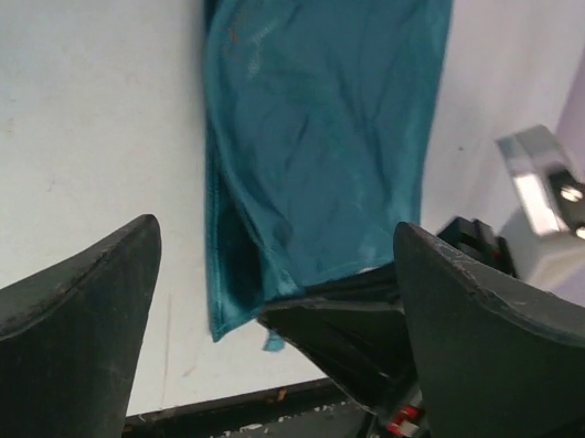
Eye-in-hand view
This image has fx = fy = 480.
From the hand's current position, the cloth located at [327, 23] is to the right.
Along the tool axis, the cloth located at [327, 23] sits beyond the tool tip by 174mm.
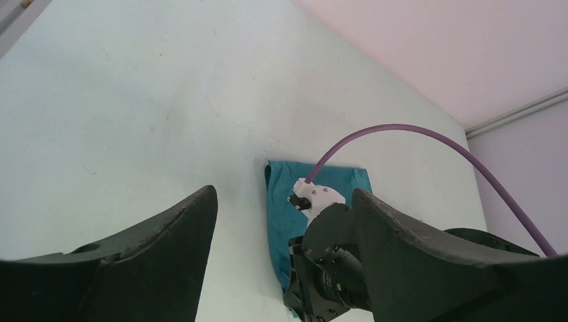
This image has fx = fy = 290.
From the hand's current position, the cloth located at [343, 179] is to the right.
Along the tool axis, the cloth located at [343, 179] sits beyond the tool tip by 249mm.
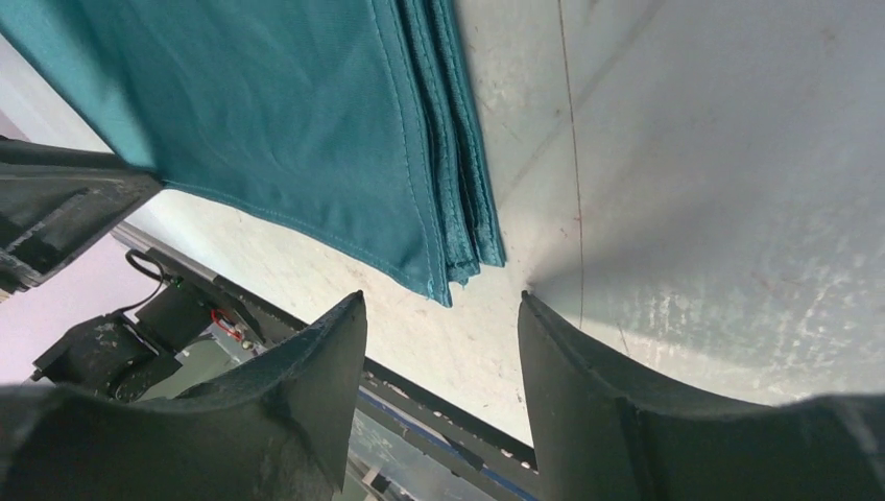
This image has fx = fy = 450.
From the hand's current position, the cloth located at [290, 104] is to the left.
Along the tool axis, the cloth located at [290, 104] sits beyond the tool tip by 51mm.
